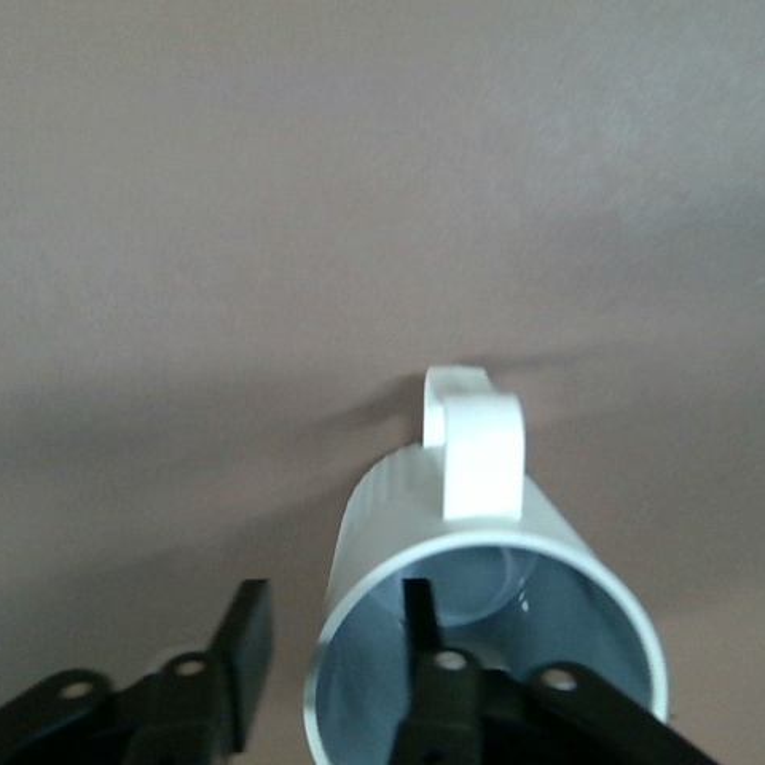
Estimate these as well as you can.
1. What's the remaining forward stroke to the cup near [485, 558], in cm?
5
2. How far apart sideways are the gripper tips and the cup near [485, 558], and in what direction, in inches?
right: 2
